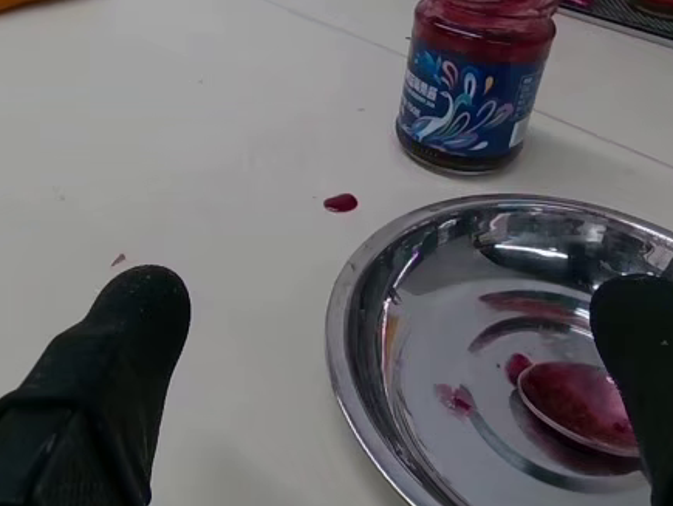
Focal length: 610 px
Does the camera see pixel (218, 336) from a shorter distance than pixel (109, 197)? -> yes
What is the distance between the camera and pixel (286, 358)? In mm, please. A rough figure will do. -> 191 mm
Pixel (497, 290) is how far from the camera? In mm, please. A rough figure will do. -> 216 mm
What is the depth value of pixel (373, 427)? In mm, please. A rough figure will do. -> 149 mm
What's the range from the camera to pixel (475, 170)? In mm, please. A rough figure will do. -> 274 mm
How far does pixel (576, 271) lie from the point of view of this shot? In mm, please. A rough figure will do. -> 222 mm
